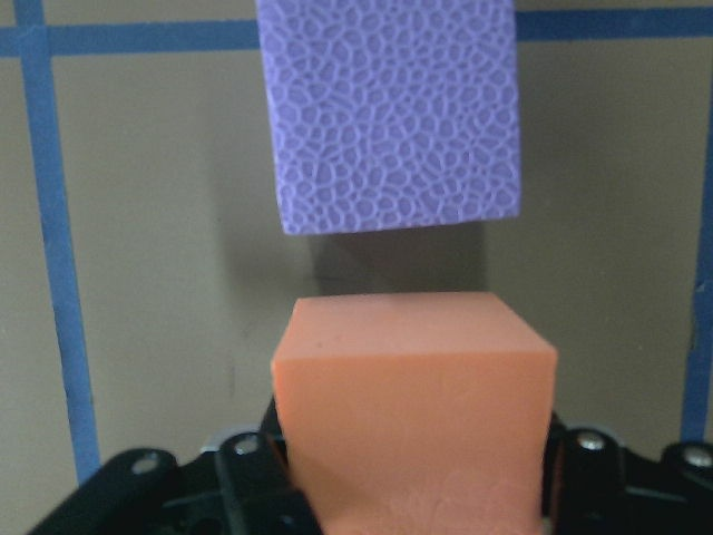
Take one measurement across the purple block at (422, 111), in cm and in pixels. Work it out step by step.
Actual span ≈ 5.8 cm
Edge pixels: (269, 118), (518, 108)
Apparent span = √((518 − 269)² + (118 − 108)²) = 249 px
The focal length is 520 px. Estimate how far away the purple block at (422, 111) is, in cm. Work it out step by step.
Depth = focal length × actual span / apparent span = 520 × 5.8 / 249 = 12.1 cm
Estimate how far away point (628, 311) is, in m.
0.198
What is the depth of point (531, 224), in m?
0.191
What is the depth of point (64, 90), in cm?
17.9
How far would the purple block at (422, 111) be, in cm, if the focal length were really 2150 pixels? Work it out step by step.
Depth = focal length × actual span / apparent span = 2150 × 5.8 / 249 = 50.1 cm
